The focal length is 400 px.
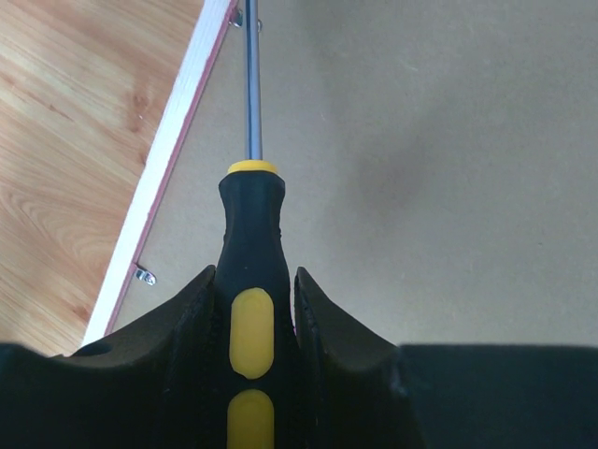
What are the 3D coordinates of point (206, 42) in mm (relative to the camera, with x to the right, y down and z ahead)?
(-52, -103, 224)

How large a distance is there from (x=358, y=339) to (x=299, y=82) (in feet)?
0.568

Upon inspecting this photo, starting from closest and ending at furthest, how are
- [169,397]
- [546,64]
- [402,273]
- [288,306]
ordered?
[169,397]
[288,306]
[546,64]
[402,273]

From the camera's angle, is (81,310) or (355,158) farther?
(81,310)

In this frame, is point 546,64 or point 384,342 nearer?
point 384,342

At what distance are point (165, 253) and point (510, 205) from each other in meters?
0.210

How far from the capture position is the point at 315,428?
0.079 meters

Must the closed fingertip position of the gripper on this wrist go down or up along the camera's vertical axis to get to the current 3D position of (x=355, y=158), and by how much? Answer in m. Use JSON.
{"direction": "up", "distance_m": 0.055}

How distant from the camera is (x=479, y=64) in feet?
0.666

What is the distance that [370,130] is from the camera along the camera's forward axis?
22.2cm

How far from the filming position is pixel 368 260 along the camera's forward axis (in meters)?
0.242

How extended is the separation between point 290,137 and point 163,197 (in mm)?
93

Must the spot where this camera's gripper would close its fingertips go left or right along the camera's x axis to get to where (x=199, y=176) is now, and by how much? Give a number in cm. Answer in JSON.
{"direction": "left", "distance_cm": 4.7}

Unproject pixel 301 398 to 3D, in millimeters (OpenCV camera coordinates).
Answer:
(0, 44, 101)

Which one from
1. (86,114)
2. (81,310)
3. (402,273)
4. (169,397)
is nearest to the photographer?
(169,397)

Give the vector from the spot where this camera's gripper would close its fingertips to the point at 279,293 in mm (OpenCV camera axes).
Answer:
(10, 0, -37)

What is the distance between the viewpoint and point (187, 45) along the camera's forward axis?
0.237 meters

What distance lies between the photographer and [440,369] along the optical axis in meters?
0.034

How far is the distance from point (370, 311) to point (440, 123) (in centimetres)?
11.7

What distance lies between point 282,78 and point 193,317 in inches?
6.49

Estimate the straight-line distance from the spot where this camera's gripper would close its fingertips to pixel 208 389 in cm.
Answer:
5.2

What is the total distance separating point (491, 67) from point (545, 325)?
0.469 ft

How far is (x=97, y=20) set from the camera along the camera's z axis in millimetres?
243

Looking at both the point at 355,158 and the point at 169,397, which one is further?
the point at 355,158

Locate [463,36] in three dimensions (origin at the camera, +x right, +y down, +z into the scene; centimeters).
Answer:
(8.1, -9.2, 20.1)

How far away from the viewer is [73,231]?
0.949ft

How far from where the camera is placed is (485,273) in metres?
0.230
